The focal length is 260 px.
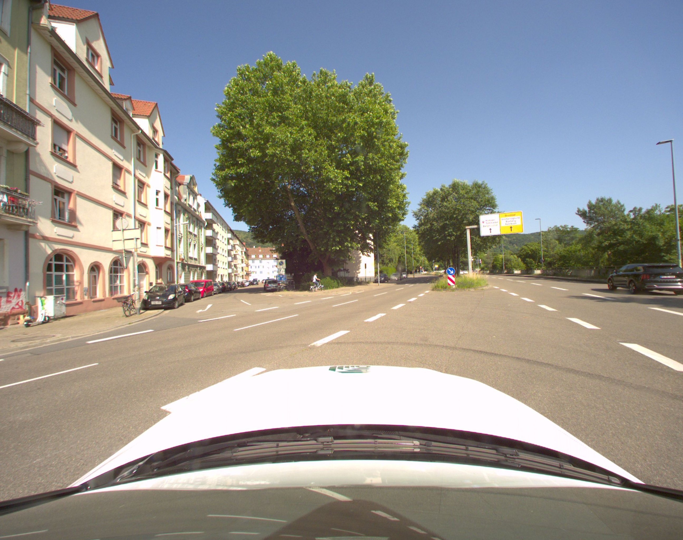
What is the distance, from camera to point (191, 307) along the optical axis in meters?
16.4

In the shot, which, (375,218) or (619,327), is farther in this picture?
(375,218)

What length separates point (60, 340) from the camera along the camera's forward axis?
25.3ft

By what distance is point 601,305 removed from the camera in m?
10.1

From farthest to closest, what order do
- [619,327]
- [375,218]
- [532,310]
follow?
[375,218] → [532,310] → [619,327]

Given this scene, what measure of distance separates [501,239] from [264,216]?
29161 mm

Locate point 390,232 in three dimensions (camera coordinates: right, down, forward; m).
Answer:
(5.81, -4.58, 33.51)

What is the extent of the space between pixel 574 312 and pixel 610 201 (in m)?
33.0

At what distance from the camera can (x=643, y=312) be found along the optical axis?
27.7 ft

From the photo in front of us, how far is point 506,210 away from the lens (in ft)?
94.2

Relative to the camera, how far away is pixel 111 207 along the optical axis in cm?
1727

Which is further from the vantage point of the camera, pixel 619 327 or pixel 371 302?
pixel 371 302

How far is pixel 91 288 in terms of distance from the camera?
15.6m

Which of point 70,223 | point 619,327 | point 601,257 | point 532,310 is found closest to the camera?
point 619,327

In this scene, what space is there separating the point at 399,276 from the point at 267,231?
1096 inches

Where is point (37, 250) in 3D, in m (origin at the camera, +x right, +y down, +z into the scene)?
(-14.22, -0.81, 11.77)

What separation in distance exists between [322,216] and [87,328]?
19.5 metres

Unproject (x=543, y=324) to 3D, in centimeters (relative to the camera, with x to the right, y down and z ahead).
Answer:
(535, 149, 693)

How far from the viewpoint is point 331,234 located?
79.7 ft

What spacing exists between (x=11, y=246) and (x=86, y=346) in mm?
8511

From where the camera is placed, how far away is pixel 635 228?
23.0 meters

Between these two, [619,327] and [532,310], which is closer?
[619,327]

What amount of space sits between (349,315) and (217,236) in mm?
49304
